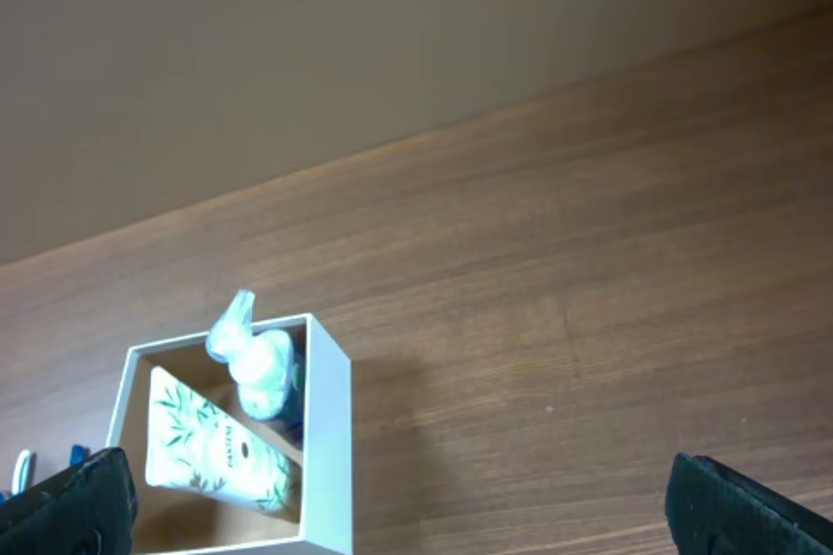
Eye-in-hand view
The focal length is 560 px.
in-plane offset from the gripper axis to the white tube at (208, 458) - left: 14 cm / down: 20 cm
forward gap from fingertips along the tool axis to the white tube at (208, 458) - 21 cm
